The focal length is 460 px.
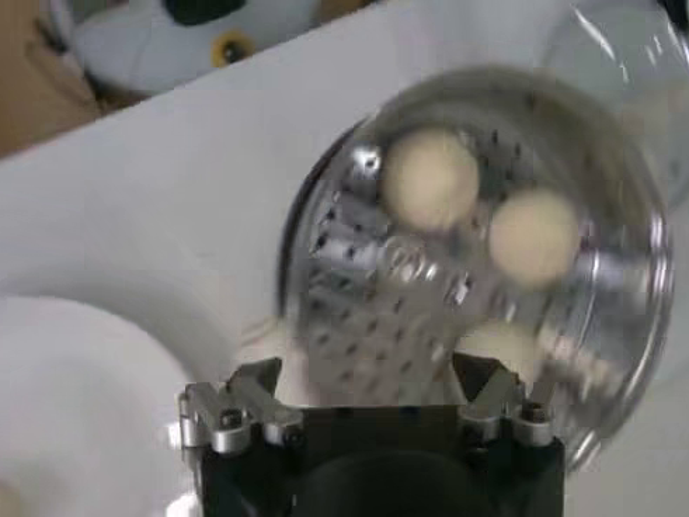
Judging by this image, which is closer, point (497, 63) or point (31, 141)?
point (497, 63)

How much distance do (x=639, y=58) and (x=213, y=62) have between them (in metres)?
0.74

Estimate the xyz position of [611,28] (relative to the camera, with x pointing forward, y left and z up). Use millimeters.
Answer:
(579, -339, 292)

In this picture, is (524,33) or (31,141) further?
(31,141)

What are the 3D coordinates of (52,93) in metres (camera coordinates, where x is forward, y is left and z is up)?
(1.101, 0.686, 0.387)

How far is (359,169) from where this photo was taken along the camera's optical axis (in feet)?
1.18

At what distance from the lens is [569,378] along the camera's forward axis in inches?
15.23

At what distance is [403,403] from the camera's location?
1.237 feet

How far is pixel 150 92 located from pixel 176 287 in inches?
24.48

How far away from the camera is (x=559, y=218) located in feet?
1.18

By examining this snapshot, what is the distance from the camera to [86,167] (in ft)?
1.48

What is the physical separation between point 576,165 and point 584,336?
0.15 meters

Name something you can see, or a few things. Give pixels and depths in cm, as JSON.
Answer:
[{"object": "steamer", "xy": [606, 351], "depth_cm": 37.7}]

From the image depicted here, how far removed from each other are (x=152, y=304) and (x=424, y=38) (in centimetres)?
41.5

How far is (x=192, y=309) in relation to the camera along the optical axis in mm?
481

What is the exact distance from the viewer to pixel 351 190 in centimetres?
35.8

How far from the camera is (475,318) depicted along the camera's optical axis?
383 millimetres

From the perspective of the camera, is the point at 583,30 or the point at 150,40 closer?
the point at 583,30
